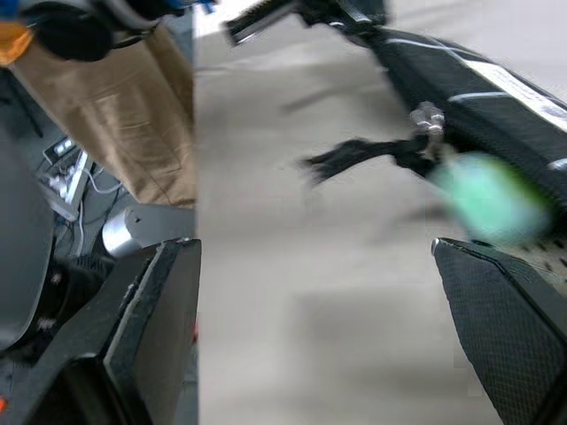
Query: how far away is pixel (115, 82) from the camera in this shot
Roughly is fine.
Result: 24 in
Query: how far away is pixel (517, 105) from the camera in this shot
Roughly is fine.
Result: 5 in
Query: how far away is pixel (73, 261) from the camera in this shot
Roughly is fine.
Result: 13 in
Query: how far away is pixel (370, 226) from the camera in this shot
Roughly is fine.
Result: 8 in
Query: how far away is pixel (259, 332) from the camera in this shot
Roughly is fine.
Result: 7 in
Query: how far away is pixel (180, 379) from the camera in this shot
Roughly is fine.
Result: 3 in
